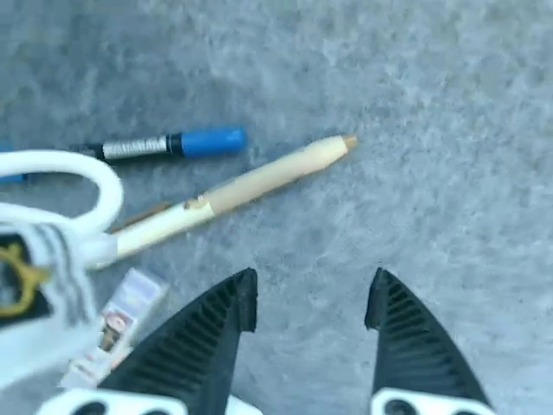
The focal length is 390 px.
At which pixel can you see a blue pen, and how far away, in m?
[186,144], 0.166 m

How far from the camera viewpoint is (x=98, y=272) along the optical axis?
0.191 meters

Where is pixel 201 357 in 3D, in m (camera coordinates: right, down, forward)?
(-0.019, 0.034, 0.090)

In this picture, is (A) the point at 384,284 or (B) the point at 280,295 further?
(B) the point at 280,295

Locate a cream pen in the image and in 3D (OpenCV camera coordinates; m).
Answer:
(250, 182), at (-0.016, -0.011, 0.171)

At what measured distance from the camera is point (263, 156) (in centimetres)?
17.1

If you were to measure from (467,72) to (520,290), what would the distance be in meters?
0.097

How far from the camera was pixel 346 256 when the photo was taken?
6.97 inches

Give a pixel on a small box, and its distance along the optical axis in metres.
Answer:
[117,324], 0.173 metres

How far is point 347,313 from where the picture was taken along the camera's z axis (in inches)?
7.17

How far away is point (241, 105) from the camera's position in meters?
0.168

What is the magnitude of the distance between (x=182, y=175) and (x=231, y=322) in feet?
0.296

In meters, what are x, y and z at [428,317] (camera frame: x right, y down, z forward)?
(0.037, 0.029, 0.103)

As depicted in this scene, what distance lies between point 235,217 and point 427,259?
0.289 feet

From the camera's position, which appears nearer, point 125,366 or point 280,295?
point 125,366

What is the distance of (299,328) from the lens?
0.609ft

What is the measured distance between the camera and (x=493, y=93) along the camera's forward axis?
16.0cm

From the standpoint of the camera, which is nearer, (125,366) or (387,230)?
(125,366)

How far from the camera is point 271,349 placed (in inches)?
7.44

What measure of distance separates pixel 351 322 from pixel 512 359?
2.93 inches
